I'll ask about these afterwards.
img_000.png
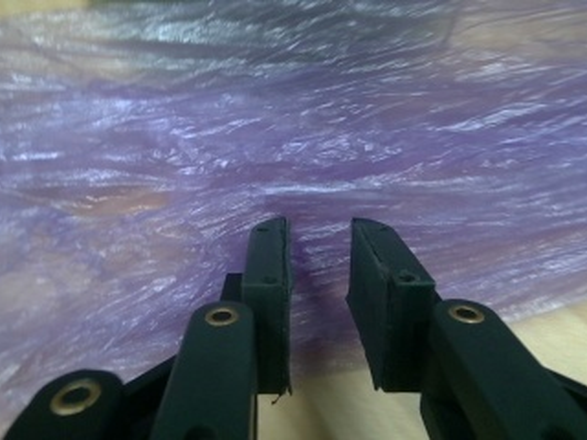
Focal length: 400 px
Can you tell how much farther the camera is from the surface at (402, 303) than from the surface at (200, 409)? 2 cm
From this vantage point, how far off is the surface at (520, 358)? 6 cm
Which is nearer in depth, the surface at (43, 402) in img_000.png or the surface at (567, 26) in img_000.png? The surface at (43, 402) in img_000.png
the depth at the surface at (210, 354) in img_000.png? 6 cm
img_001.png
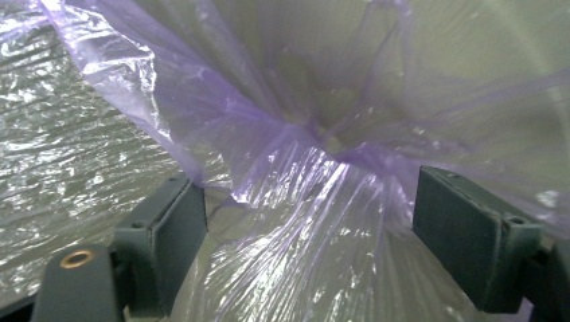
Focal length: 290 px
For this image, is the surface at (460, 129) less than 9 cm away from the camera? No
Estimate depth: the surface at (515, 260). 6 cm
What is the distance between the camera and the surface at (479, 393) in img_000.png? 5 cm
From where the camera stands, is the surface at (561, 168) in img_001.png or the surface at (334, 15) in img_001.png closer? The surface at (561, 168) in img_001.png
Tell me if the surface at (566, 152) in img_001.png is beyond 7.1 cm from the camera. Yes
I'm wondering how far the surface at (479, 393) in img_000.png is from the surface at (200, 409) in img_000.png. 4 cm
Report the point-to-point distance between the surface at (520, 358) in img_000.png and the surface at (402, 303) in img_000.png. 2 cm
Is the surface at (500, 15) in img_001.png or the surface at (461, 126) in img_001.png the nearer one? The surface at (500, 15) in img_001.png
